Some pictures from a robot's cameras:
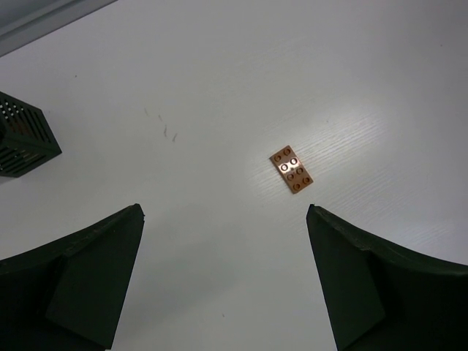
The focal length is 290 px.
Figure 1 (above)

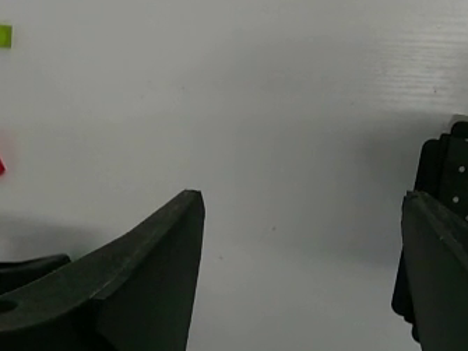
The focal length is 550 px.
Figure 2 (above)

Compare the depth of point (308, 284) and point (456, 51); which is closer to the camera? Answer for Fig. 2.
Point (456, 51).
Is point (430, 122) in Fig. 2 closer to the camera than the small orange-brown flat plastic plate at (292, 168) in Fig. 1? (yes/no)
Yes.
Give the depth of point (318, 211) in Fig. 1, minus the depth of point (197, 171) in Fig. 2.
-224 mm.
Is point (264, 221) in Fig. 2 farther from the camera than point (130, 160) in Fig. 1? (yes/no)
No.
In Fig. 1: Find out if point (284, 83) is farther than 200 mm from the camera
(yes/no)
Yes.
